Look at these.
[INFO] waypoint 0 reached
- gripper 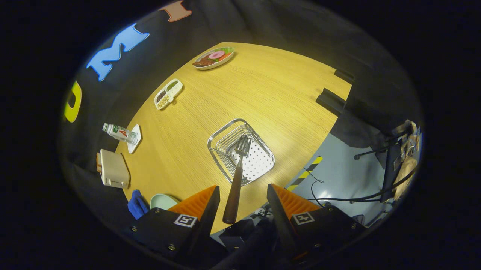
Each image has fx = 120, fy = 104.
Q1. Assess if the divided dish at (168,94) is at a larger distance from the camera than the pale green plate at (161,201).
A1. yep

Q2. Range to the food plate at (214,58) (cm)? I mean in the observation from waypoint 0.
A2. 45.5

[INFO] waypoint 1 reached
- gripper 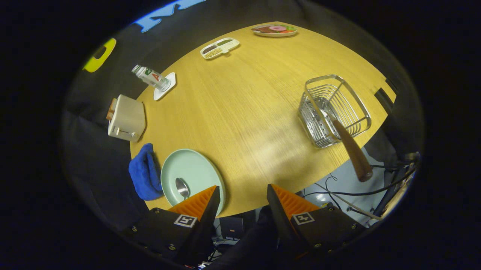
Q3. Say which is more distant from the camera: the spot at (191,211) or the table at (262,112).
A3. table at (262,112)

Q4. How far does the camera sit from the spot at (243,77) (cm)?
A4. 29.2

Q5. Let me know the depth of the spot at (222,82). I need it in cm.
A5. 30.8

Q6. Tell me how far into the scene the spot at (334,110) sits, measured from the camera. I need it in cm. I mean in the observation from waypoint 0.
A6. 23.2

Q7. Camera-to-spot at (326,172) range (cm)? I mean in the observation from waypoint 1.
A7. 18.0

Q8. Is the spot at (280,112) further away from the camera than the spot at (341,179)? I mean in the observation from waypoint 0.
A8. nope

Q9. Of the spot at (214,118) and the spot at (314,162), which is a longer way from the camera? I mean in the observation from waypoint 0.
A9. spot at (314,162)

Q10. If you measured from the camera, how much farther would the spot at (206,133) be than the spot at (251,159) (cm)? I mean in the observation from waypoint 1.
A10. 4.6

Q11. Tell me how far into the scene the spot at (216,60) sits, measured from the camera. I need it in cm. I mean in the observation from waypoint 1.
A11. 36.0

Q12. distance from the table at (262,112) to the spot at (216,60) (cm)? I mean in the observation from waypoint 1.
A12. 33.6

